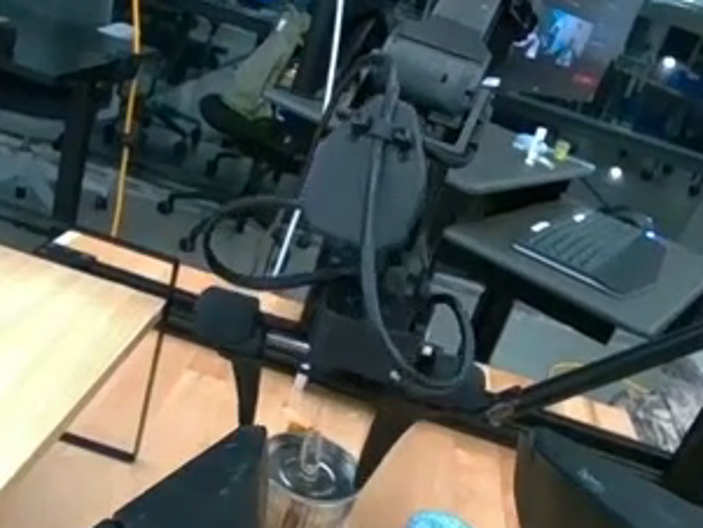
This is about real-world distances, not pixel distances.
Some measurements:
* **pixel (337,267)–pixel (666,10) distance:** 366 cm
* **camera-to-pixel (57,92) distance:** 215 cm
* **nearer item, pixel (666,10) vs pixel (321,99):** Pixel (321,99)
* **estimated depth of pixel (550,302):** 115 cm
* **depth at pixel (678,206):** 374 cm
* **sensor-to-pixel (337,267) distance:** 44 cm
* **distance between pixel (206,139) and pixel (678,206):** 228 cm
